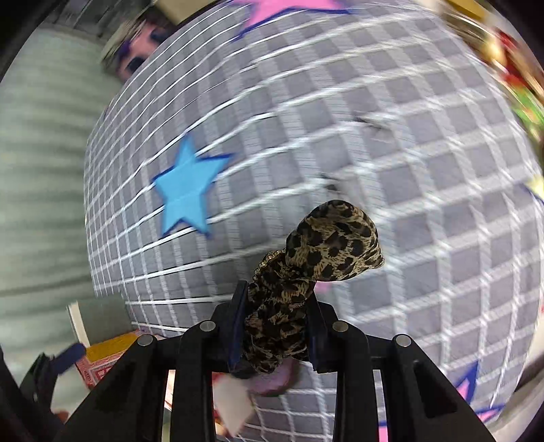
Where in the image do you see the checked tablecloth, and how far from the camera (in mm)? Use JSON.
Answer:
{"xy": [391, 143], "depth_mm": 119}

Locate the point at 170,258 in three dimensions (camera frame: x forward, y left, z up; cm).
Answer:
(21.2, 11.6, -2.9)

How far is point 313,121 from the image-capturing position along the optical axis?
0.463ft

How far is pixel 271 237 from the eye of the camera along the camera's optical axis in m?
0.160

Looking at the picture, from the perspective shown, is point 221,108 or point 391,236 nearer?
point 391,236

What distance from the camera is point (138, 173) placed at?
9.47 inches

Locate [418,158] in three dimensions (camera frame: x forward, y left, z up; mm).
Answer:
(112, -98, 50)

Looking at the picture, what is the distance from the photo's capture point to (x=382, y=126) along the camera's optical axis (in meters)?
0.120

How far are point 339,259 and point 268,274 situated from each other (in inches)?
1.55

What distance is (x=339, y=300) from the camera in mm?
140

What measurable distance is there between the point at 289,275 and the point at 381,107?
134 millimetres

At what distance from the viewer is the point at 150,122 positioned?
9.10 inches

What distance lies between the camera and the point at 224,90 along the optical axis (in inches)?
6.92

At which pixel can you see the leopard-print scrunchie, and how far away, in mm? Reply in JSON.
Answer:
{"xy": [316, 262], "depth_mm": 81}

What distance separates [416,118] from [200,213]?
0.658 feet

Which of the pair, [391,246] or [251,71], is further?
[251,71]

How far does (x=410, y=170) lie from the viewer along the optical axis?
115 mm

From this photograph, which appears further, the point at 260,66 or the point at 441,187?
the point at 260,66

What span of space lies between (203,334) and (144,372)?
2.8cm
